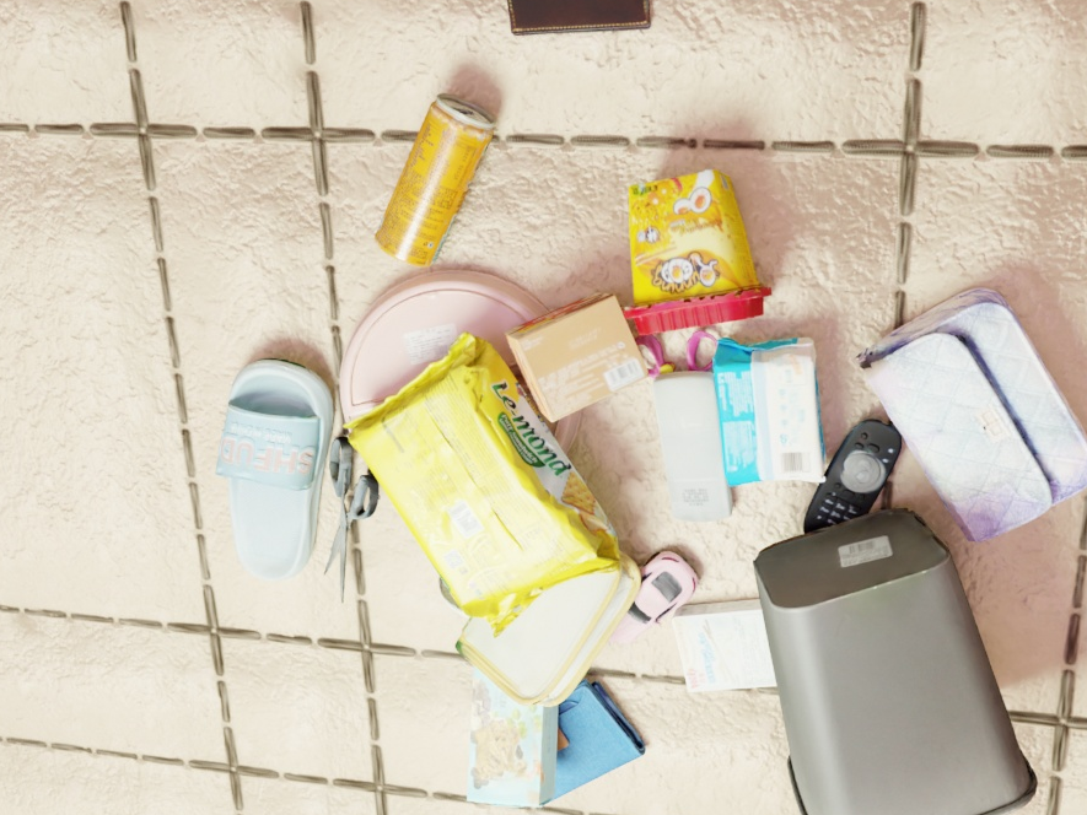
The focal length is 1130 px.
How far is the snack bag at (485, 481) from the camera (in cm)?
99.6
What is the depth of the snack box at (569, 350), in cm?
97.6
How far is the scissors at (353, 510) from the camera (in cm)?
111.5
